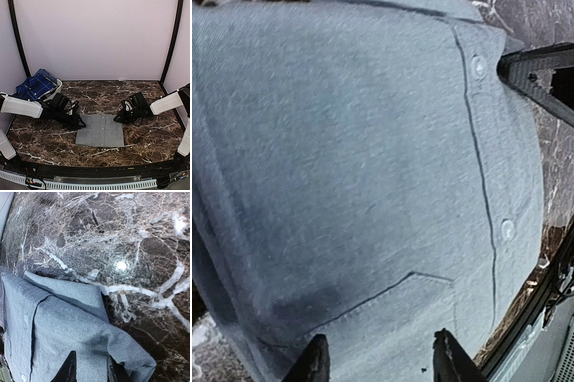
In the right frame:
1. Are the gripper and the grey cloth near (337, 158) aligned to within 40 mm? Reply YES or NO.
NO
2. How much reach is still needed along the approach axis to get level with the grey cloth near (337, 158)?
34 mm
